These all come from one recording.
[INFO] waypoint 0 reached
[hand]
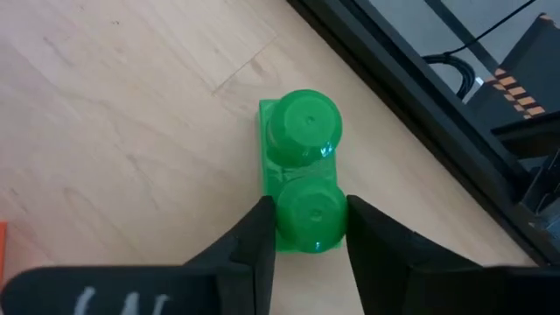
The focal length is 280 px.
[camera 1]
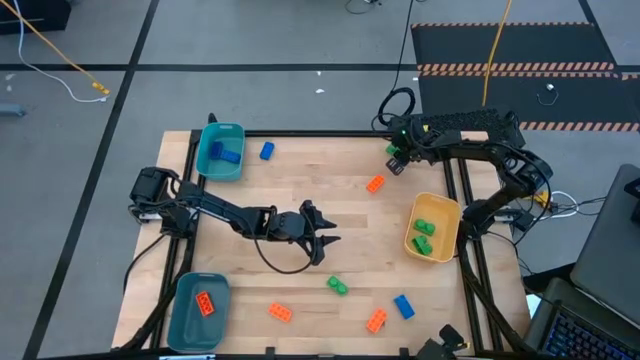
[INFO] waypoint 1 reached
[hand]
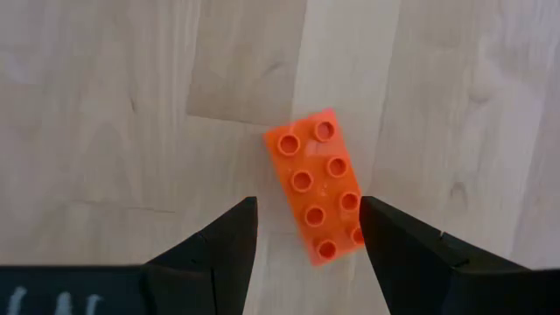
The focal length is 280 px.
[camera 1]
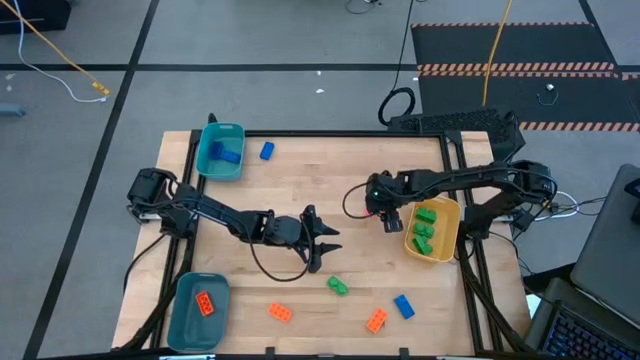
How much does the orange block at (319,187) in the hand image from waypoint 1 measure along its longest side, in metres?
About 0.063 metres

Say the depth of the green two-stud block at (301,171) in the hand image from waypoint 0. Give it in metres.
About 0.103 metres

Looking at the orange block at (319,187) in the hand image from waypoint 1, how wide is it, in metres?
About 0.032 metres

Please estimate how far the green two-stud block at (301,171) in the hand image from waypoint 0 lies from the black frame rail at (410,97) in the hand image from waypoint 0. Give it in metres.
About 0.064 metres

